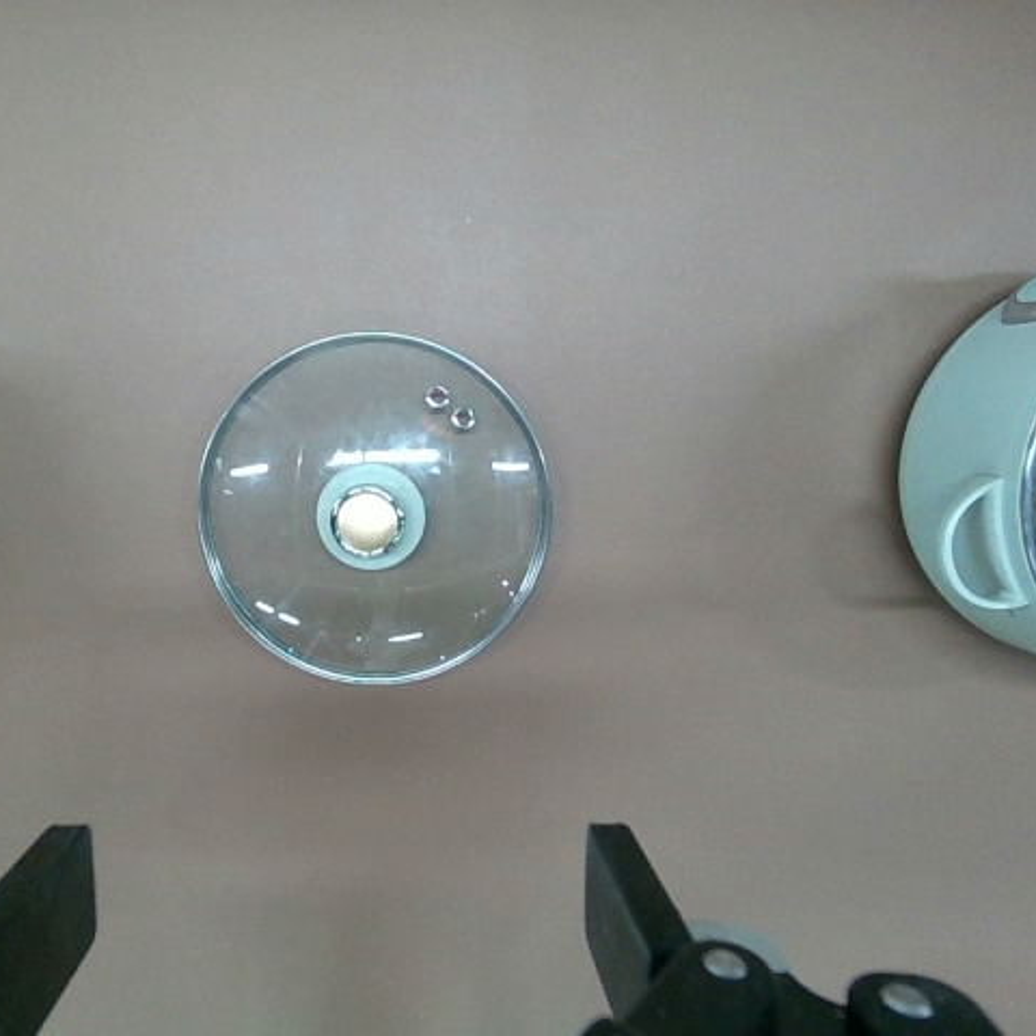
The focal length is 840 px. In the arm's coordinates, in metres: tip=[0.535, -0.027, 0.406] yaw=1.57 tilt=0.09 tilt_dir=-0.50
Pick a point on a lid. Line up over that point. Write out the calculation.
Lid: pixel (376, 495)
Going straight down, the gripper lands at: (405, 525)
Error right in the picture ~ -0.018 m
Error up in the picture ~ 0.021 m
Picture right, in the arm's axes = (cos(yaw), sin(yaw)) = (cos(1.57), sin(1.57)) = (0.001, 1.000)
Picture up, in the arm's axes = (-sin(yaw), cos(yaw)) = (-1.000, 0.001)
Move = error right * picture right + error up * picture up = -0.018 * (0.001, 1.000) + 0.021 * (-1.000, 0.001) = (-0.021, -0.018) m
Target = tip + move = (0.535, -0.027) + (-0.021, -0.018) = (0.514, -0.045) m
Length of the move = sqrt((-0.021)**2 + (-0.018)**2) = 0.028 m
Already lined up (within 0.02 m)? 0.028 >= 0.02, so no
